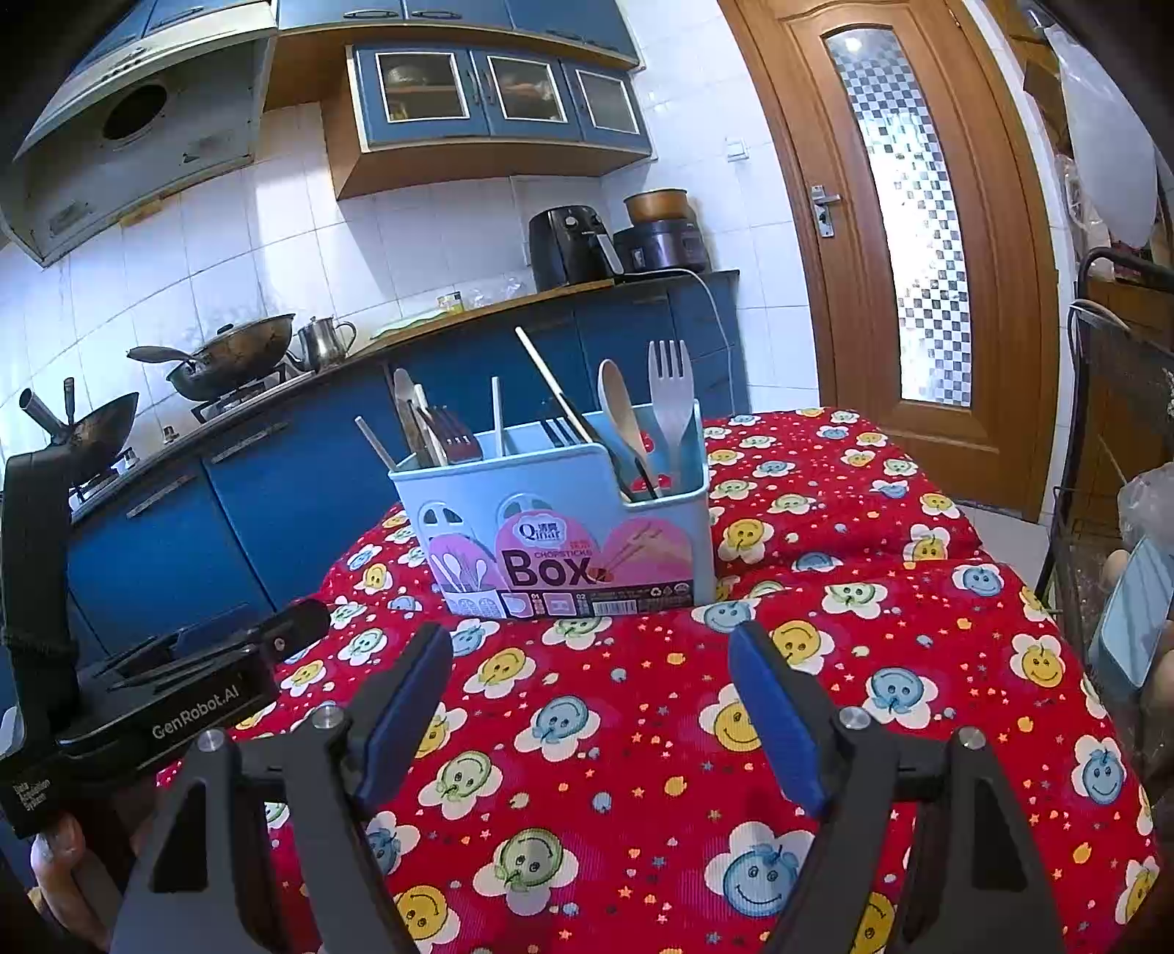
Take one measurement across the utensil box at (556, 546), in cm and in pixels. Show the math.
True size ~ 12.1 cm
Opposite edges: (543, 430), (565, 617)
Size in pixels = sqrt((565 - 543)**2 + (617 - 430)**2) = 188 px
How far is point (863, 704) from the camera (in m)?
0.157
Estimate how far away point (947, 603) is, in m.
0.185
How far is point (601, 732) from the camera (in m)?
0.189
